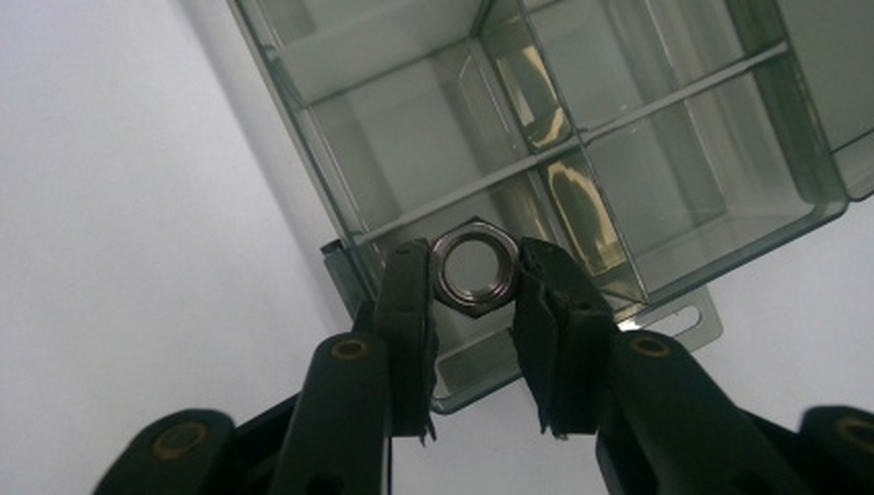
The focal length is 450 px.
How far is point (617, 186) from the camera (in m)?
0.159
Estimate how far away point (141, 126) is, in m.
0.140
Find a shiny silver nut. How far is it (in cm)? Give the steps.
Location: (477, 302)
Edge pixels: (474, 219), (474, 316)
Apparent size = 316 - 219 = 97 px
Real size ≈ 2.0 cm
Depth = focal length × real size / apparent size = 450 × 2.0 / 97 = 9.3 cm
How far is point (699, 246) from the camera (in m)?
0.157
